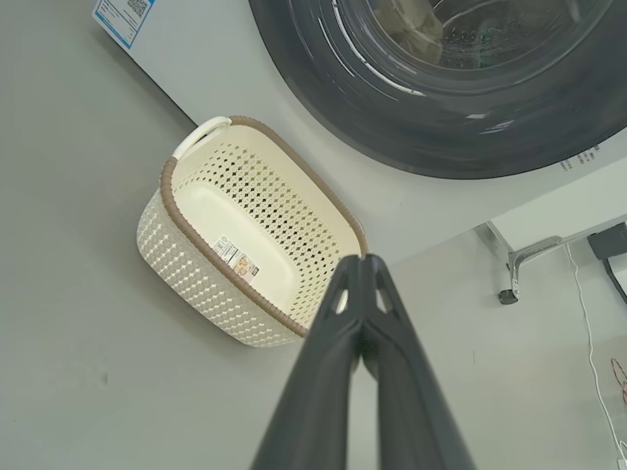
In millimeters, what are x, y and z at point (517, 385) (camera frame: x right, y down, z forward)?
(580, 431, 1047)

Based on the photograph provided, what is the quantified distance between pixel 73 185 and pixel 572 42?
566mm

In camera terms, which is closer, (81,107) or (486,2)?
(486,2)

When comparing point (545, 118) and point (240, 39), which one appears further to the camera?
point (240, 39)

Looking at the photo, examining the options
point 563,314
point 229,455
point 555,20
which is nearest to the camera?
point 555,20

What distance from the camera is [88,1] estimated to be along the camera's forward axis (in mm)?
585

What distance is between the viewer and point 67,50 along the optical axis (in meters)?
0.533

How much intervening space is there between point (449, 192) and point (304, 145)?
215 mm

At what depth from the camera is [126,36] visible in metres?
0.548

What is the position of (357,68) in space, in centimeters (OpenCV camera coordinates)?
(5.1, -19.2, 42.7)

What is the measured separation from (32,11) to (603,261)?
410.5 centimetres

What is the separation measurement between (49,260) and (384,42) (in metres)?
0.441

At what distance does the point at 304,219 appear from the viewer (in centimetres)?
59.7

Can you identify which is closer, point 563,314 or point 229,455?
point 229,455

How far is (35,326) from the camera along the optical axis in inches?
15.51

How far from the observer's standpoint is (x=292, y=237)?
61.7 cm

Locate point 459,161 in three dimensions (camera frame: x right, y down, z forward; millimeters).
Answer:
(171, -85, 424)

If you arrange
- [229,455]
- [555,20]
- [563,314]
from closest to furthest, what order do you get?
[555,20] < [229,455] < [563,314]

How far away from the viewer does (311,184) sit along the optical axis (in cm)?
56.4

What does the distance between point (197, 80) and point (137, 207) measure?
19.5cm

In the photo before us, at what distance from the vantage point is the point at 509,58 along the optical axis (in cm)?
38.5

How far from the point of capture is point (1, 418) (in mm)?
351

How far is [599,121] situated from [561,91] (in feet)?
0.160
